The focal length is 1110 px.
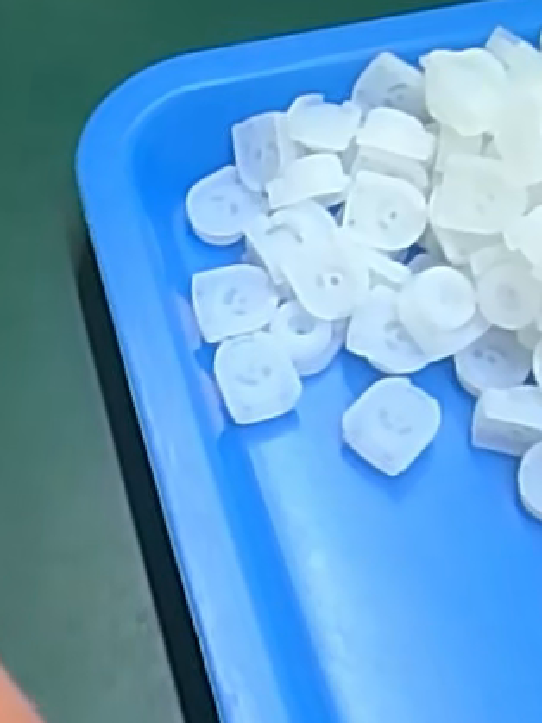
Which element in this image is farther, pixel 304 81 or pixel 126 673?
pixel 304 81

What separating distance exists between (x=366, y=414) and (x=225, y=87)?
0.09 metres

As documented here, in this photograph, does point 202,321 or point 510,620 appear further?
point 202,321

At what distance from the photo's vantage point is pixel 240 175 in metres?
0.27

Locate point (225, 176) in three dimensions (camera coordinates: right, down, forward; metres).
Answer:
(-0.011, -0.045, 0.271)

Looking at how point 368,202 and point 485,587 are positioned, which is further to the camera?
point 368,202

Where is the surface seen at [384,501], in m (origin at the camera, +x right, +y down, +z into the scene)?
(0.023, 0.028, 0.237)

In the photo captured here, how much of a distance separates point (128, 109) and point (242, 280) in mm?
49

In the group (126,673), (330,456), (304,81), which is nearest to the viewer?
(126,673)

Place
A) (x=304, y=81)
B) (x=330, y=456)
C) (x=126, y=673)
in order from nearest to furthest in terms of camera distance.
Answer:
(x=126, y=673) < (x=330, y=456) < (x=304, y=81)

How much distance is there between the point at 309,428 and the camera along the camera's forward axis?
0.24m

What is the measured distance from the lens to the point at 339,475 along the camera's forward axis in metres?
0.24

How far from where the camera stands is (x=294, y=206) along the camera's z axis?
25.4cm

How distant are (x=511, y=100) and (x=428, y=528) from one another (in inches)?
3.67

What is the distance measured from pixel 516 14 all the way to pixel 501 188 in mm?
73

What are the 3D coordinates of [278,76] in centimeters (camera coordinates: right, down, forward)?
(0.2, -7.0, 26.9)

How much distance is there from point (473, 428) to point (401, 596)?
0.129 feet

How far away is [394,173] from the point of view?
0.25 meters

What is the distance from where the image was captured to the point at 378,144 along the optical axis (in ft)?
0.84

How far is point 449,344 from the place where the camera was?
24.3 centimetres

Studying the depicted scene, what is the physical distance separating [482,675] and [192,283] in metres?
0.10

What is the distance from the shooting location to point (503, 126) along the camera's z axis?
24.1cm

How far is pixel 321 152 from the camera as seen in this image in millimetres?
255
